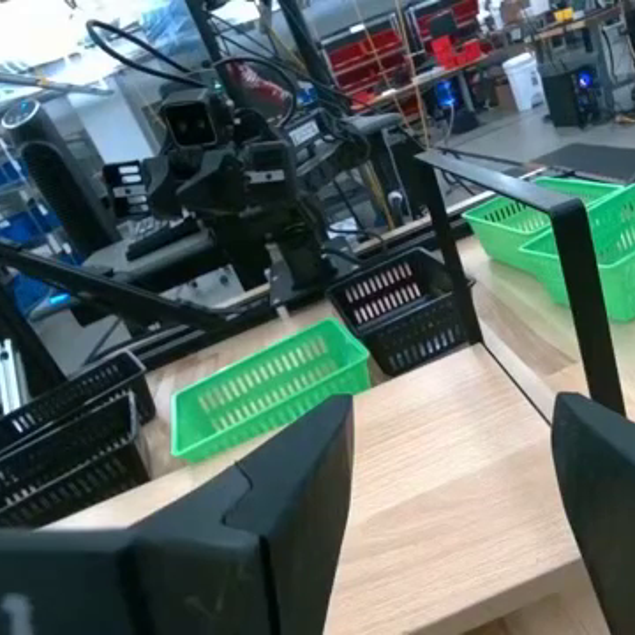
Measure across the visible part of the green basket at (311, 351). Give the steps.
True span: about 18.0 cm
Edge pixels: (172, 430), (362, 347)
Span in the image = sqrt((362 - 172)^2 + (430 - 347)^2) = 207 px
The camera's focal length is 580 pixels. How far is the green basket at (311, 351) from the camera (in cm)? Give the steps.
Depth = focal length * true span / span in the image = 580 * 18.0 / 207 = 50.4 cm
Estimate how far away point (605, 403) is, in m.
0.20
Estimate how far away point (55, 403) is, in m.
0.67
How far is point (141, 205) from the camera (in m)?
0.57
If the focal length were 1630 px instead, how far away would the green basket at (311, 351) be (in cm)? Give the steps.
Depth = focal length * true span / span in the image = 1630 * 18.0 / 207 = 141.7 cm
